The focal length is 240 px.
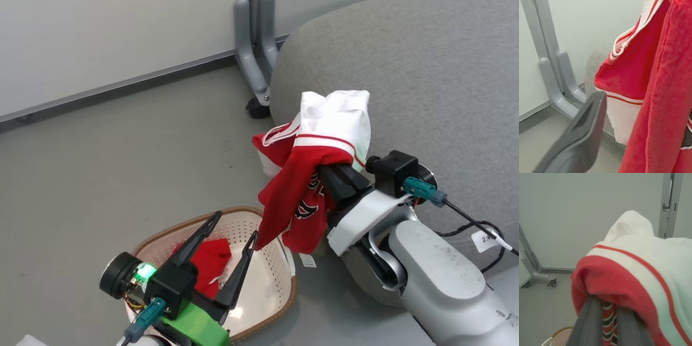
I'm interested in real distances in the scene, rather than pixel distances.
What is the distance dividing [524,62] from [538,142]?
0.278 metres

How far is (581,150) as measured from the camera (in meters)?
0.083

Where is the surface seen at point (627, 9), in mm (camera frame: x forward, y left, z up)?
(1053, -97, 331)

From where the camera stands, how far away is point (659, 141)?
18.1 centimetres

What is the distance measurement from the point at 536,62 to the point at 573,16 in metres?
0.208

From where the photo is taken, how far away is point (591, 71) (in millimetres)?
654

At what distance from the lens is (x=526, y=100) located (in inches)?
34.63

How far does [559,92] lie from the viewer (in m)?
0.933

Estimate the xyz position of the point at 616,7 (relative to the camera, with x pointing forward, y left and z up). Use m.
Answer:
(1.010, -0.049, 0.325)

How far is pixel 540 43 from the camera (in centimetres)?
85.0

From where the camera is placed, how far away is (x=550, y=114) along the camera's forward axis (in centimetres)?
100.3

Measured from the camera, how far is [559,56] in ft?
2.943

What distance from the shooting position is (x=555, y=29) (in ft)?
2.855

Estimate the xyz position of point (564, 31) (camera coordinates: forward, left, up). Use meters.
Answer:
(0.895, 0.140, 0.193)
